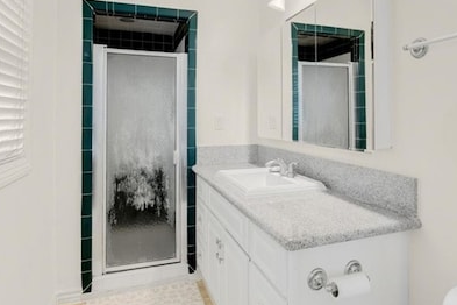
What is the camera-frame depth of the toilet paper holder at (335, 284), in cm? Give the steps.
Edge pixels: (308, 286), (365, 274)
True size parallel to the image plane ~ 20.1 cm
Size in the image = sqrt((365 - 308)**2 + (286 - 274)**2) = 58 px
Focal length ~ 320 px
Distance = focal length * true size / size in the image = 320 * 20.1 / 58 = 110.9 cm
